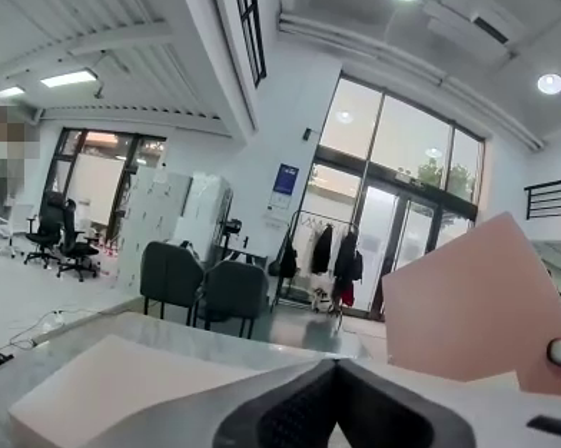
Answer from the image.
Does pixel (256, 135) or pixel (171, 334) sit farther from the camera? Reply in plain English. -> As for pixel (256, 135) and pixel (171, 334), the farther away is pixel (256, 135).
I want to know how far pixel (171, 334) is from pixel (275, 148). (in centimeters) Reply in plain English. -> Going straight from pixel (171, 334) to pixel (275, 148) covers 329 cm.
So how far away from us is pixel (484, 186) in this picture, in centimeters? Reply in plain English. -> The scene depth at pixel (484, 186) is 324 cm.
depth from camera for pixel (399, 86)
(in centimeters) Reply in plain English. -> Seen from the camera, pixel (399, 86) lies at a depth of 351 cm.
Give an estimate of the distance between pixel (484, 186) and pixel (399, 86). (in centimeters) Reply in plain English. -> Pixel (399, 86) lies at a distance from pixel (484, 186) of about 271 cm.
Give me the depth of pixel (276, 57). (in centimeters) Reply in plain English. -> From the lens, pixel (276, 57) is about 358 cm away.
